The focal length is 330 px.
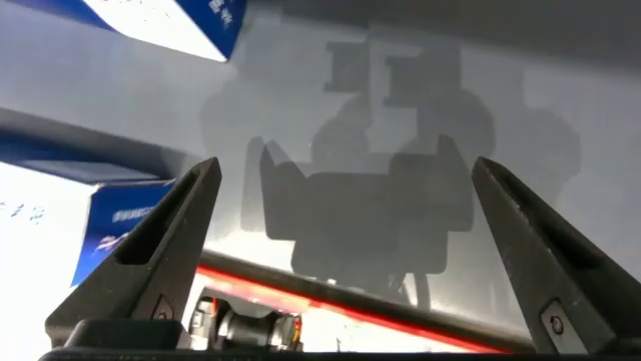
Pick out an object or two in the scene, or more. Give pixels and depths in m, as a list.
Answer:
- back box (171, 20): 0.145 m

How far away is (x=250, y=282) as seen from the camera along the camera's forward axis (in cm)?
17.0

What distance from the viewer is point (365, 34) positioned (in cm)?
17.7

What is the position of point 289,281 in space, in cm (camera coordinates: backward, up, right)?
(-17.0, -5.4, -1.5)

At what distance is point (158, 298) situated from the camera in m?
0.076

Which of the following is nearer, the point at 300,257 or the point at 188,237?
the point at 188,237

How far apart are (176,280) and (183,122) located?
0.375 feet

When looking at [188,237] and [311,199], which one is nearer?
[188,237]

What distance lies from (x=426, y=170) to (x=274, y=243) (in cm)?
8.8

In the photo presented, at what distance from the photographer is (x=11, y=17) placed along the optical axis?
0.615ft

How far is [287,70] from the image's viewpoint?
17.7 centimetres

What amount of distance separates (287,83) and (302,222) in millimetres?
75

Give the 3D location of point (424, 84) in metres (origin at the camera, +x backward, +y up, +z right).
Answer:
(-0.173, 0.050, 0.056)

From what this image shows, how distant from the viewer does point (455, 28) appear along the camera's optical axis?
0.572 feet

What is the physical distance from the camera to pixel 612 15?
170 mm

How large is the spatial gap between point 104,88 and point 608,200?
0.907ft

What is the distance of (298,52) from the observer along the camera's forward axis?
0.584 feet

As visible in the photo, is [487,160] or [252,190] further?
[252,190]
